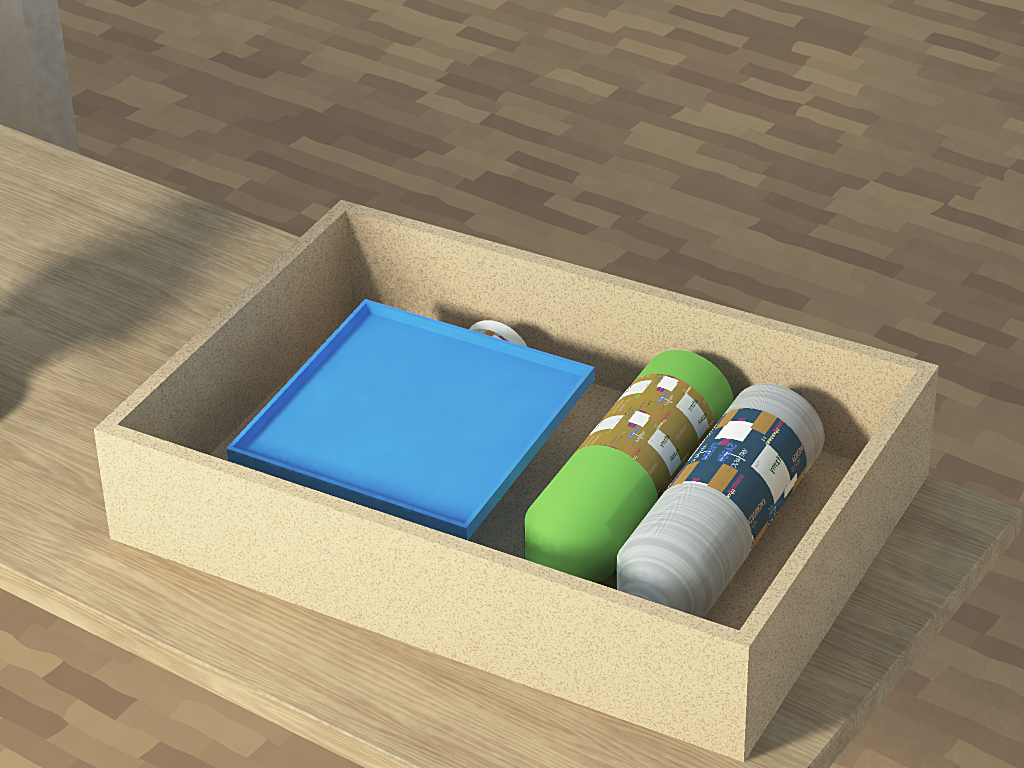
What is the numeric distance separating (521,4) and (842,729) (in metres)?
3.021

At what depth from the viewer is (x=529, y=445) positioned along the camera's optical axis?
85.55 inches

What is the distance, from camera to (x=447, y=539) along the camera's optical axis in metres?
2.023

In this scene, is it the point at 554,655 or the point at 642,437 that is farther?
the point at 642,437

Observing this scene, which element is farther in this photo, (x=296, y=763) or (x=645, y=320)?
(x=296, y=763)

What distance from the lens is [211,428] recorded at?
229.8cm

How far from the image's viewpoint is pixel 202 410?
2275 mm

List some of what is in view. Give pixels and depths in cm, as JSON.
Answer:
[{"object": "bottle", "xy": [625, 465], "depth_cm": 214.7}]

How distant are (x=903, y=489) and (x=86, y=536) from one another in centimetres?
70.8

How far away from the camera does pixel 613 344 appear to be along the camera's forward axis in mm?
2343

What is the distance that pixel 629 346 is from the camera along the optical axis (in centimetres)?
233.5

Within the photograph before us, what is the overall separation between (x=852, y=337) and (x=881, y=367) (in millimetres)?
1766

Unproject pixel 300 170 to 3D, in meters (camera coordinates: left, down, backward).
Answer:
(0.363, -0.367, -4.392)

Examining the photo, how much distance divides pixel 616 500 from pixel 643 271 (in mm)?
2023

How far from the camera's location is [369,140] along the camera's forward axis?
14.657ft

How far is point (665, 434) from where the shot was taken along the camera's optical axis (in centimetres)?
218.8

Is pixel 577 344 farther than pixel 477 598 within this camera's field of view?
Yes

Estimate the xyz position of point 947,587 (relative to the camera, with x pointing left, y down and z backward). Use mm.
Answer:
(-365, 171, -2144)
